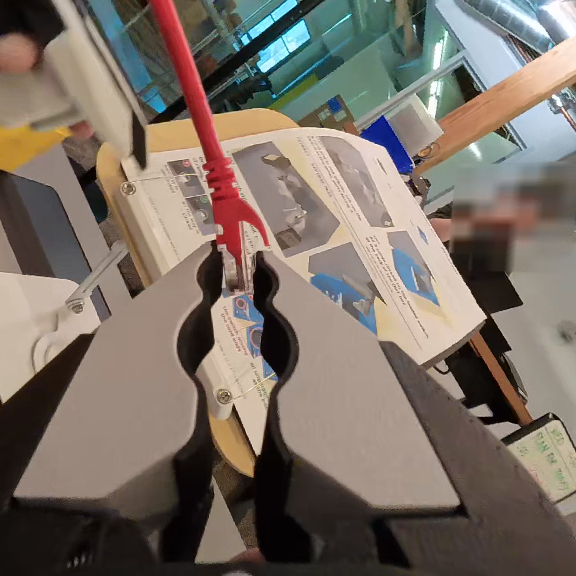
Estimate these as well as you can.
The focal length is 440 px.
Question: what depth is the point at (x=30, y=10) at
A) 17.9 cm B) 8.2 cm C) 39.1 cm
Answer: A

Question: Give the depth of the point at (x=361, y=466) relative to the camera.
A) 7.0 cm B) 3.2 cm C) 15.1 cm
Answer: A

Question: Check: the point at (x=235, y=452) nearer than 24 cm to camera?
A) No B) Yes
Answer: A

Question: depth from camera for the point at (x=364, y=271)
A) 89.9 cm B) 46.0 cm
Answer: B

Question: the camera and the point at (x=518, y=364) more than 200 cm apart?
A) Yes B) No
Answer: A

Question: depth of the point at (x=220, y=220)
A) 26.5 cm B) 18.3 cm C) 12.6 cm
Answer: C

